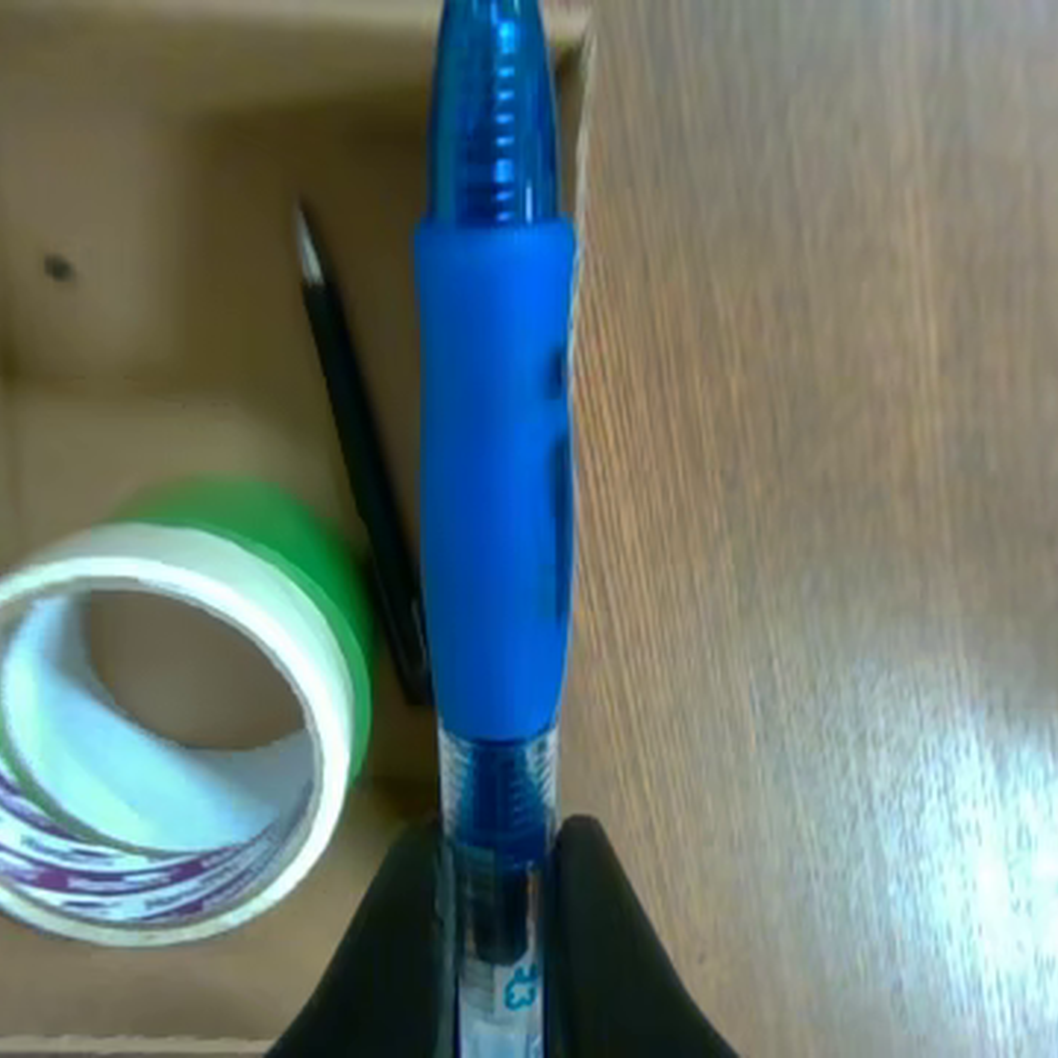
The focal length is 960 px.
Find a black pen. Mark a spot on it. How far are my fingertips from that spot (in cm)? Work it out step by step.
Where the fingertips would meet: pixel (508, 869), depth ≈ 9.5 cm
Black pen: pixel (368, 471), depth ≈ 25.4 cm
Forward = object depth − fingertip depth = 25.4 − 9.5 = 15.9 cm
Right of the fingertips ≈ -3.9 cm
Down from the fingertips ≈ -5.0 cm
Total distance = √(forward² + right² + down²) = √(15.9² + (-3.9)² + (-5.0)²) = 17.1 cm
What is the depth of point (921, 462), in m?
0.272
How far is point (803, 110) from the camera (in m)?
0.244
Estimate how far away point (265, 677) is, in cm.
27.1
